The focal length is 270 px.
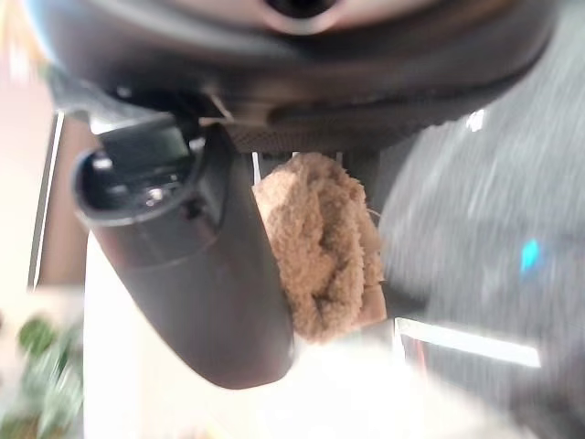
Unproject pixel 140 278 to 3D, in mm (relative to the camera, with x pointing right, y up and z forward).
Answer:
(-35, -12, 63)

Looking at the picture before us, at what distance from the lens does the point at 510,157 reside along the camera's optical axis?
1.257ft

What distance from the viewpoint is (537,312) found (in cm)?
33.7

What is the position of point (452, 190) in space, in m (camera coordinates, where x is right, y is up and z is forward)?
(0.255, 0.059, 0.437)

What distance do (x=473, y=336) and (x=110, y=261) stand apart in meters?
0.460

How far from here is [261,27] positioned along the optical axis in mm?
44

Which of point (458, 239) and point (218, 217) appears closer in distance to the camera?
point (218, 217)

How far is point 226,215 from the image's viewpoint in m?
0.063

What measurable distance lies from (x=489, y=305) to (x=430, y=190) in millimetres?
194

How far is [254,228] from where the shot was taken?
0.072 meters

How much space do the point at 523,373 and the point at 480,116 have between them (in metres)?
0.361

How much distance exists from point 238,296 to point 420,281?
45.0 centimetres

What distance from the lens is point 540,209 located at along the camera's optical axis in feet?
1.148

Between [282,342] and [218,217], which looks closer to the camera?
[218,217]

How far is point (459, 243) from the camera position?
1.380ft

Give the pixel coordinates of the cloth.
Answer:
[321,243]

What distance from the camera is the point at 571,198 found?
1.077 feet

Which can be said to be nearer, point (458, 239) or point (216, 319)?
point (216, 319)
